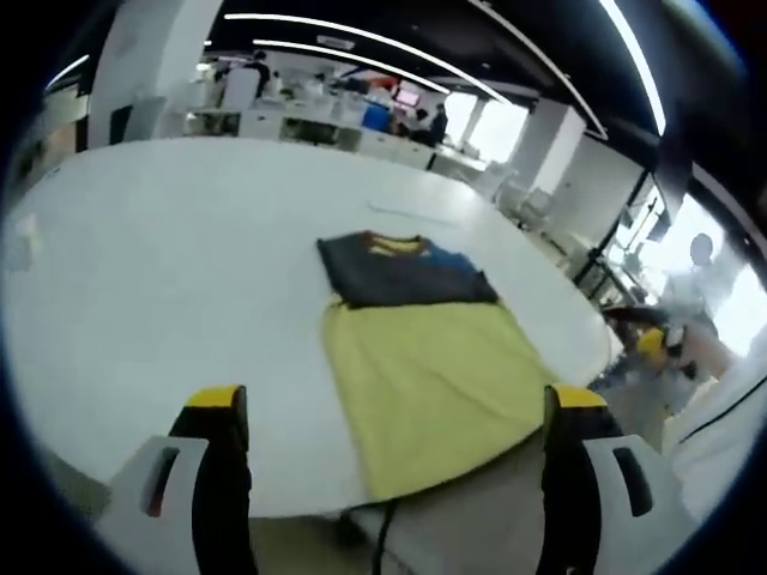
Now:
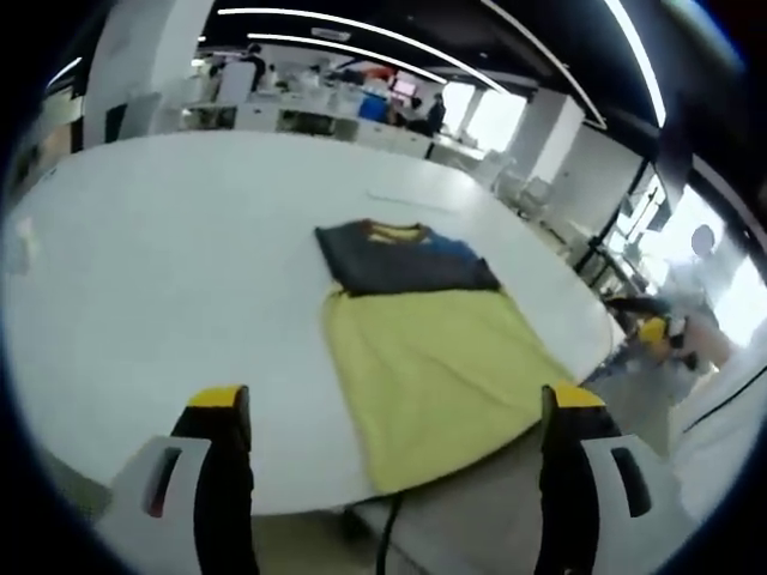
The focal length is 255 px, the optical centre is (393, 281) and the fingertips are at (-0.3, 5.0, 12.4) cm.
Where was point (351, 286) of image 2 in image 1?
[351, 298]
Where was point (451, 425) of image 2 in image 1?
[448, 435]
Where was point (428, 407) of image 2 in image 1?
[426, 418]
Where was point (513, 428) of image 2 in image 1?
[511, 437]
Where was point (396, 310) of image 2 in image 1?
[395, 323]
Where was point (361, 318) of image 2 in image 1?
[360, 329]
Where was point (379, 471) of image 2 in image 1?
[375, 478]
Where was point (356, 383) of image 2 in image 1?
[354, 394]
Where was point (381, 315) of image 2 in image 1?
[381, 327]
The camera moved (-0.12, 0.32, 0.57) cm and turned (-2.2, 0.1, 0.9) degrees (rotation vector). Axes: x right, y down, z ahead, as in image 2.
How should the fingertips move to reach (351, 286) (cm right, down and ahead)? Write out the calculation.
Match in image 1: (351, 298)
Lens distortion: small
With the camera's turn undone = (351, 298) rotated by (2.2, -0.1, -0.9) degrees = (351, 289)
Shift in y = 289 - 286 = 3 px, too small to triangulate
Depth by eye ≈ 33.3 cm
Right of the camera = (x - centre x) · depth / focal length = (351 - 393) · 33.3 / 255 = -5.5 cm
Down from the camera = (y - centre y) · depth / focal length = (286 - 281) · 33.3 / 255 = 0.7 cm
From the fingertips = (right, down, depth) - fingertips = (-5.5, 0.7, 33.3) - (-0.3, 5.0, 12.4) = (-5.2, -4.3, 20.9) cm
Between the fingers? no
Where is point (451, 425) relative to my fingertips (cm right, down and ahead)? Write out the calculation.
Match in image 1: (448, 435)
Lens distortion: too large to triangulate
Depth by eye ≈ 23.3 cm
Right of the camera ≈ 6.1 cm
Down from the camera ≈ 15.3 cm
From the fingertips = (right, down, depth) - fingertips = (6.1, 15.3, 23.3) - (-0.3, 5.0, 12.4) = (6.4, 10.3, 10.9) cm
Between the fingers? no
